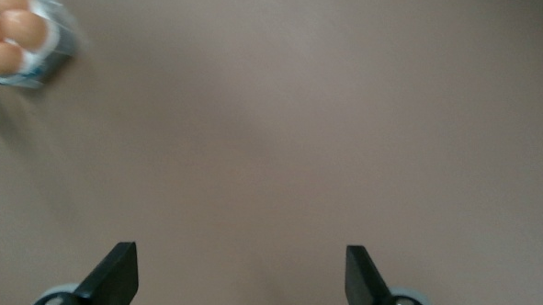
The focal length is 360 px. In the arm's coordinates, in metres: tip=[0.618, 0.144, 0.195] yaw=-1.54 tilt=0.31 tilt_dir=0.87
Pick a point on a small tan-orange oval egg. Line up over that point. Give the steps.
Small tan-orange oval egg: pixel (1, 57)
Where the gripper would land: (299, 199)
Error right in the picture ≈ -0.324 m
Error up in the picture ≈ 0.156 m
Picture right, in the arm's axes = (cos(yaw), sin(yaw)) = (cos(-1.54), sin(-1.54)) = (0.031, -1.000)
Picture up, in the arm's axes = (-sin(yaw), cos(yaw)) = (1.000, 0.031)
Move = error right · picture right + error up · picture up = -0.324 · (0.031, -1.000) + 0.156 · (1.000, 0.031) = (0.146, 0.329) m
Goal = tip + move = (0.618, 0.144) + (0.146, 0.329) = (0.764, 0.473) m
Length of the move = √(0.146² + 0.329²) = 0.360 m
Already lined up (within 0.02 m)? 0.360 ≥ 0.02, so no
